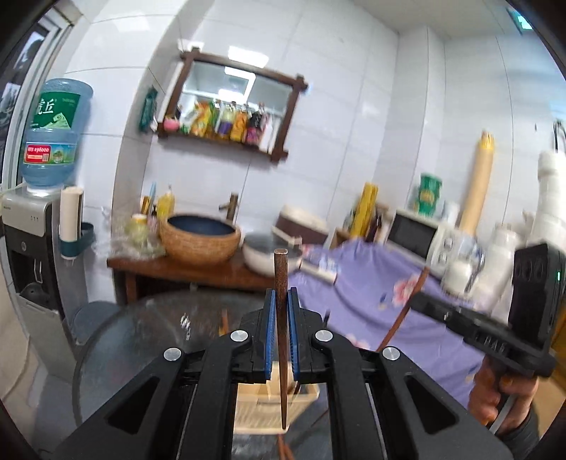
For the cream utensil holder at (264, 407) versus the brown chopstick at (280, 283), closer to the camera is the brown chopstick.
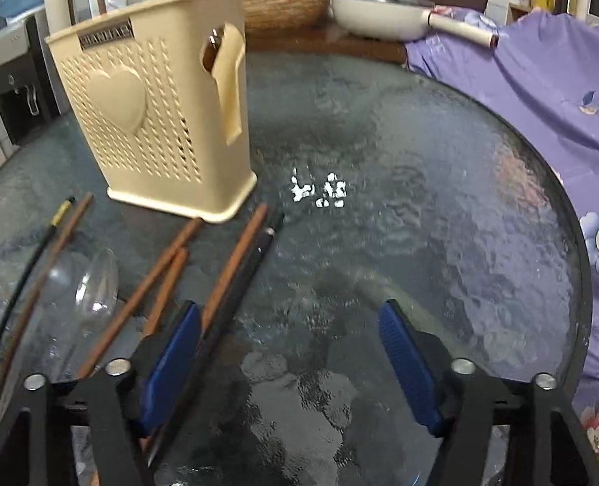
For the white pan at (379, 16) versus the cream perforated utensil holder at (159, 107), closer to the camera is the cream perforated utensil holder.
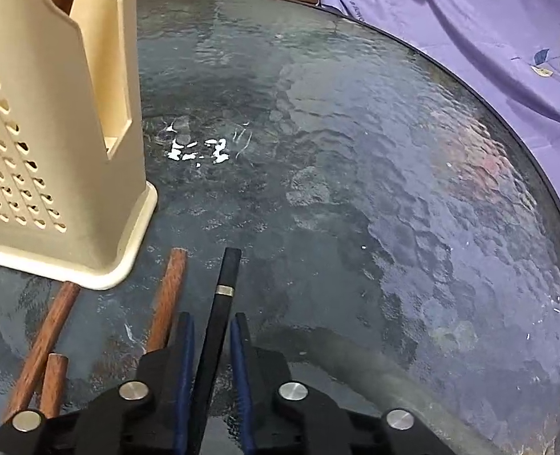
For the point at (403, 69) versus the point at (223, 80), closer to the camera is the point at (223, 80).
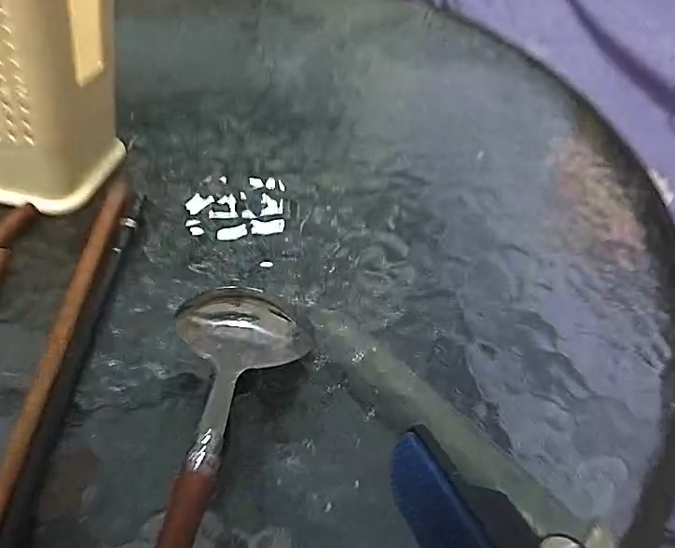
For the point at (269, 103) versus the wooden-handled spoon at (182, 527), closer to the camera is the wooden-handled spoon at (182, 527).
